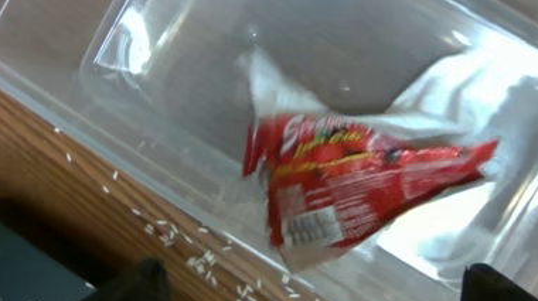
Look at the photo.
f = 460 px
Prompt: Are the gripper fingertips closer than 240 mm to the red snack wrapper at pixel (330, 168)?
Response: Yep.

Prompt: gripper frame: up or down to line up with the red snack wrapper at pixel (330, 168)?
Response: Down.

